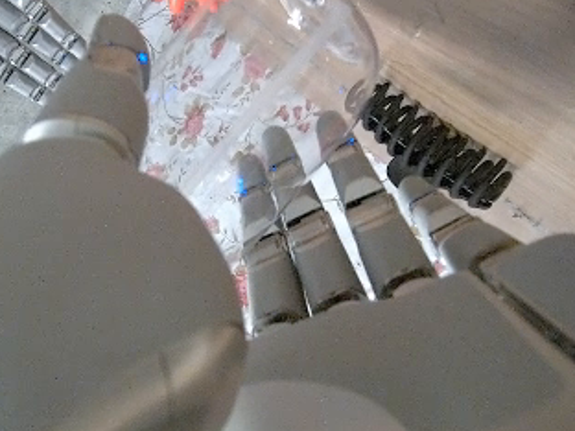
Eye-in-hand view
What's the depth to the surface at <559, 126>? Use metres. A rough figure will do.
About 0.17 m
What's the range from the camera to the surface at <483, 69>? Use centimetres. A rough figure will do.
About 18 cm
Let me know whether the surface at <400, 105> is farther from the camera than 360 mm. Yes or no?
No
